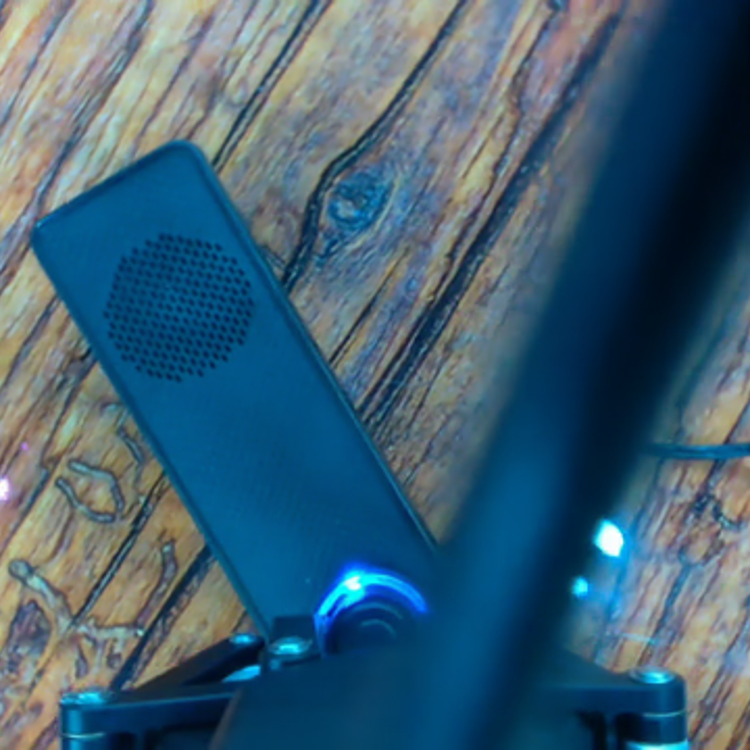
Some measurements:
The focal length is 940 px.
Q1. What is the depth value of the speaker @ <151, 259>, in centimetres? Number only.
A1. 28.1

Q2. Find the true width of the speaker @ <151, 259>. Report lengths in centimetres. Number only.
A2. 5.8

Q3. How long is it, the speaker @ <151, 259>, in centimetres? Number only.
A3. 13.8

